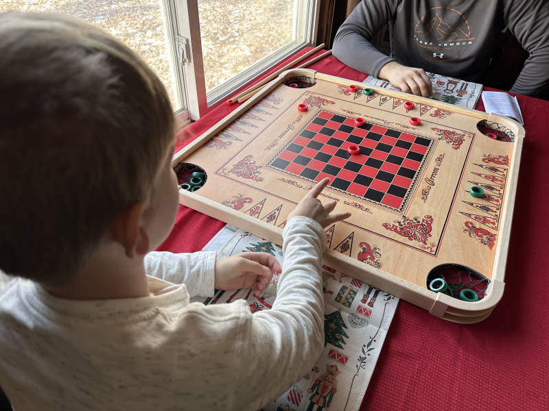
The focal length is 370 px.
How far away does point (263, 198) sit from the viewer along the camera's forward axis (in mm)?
932

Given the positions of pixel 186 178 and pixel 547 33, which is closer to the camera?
pixel 186 178

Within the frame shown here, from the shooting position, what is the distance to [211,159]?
1064mm

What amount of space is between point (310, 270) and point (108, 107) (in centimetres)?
47

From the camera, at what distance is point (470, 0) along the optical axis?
62.7 inches

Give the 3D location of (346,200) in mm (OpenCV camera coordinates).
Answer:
(181, -13, 930)

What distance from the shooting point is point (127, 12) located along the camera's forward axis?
1.31 meters

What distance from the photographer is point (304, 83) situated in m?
1.44

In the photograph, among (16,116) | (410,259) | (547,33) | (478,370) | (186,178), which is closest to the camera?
(16,116)

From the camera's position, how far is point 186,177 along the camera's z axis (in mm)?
1029

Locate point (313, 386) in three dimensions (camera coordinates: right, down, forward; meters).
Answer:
(0.07, 0.30, 0.62)

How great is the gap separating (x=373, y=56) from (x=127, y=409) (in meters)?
1.49

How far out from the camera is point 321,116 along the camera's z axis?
1221 millimetres

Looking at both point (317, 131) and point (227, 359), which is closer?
point (227, 359)

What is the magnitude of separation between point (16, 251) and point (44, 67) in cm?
18

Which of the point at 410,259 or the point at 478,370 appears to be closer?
the point at 478,370

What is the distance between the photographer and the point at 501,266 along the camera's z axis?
0.77m

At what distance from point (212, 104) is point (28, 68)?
1384 mm

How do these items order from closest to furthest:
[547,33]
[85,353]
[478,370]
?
[85,353] < [478,370] < [547,33]

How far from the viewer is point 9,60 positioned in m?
0.32

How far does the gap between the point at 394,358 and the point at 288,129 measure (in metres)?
0.74

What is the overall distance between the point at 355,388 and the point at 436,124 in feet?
2.91

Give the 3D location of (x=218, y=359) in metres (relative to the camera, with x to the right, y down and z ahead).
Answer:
(-0.07, 0.20, 0.47)
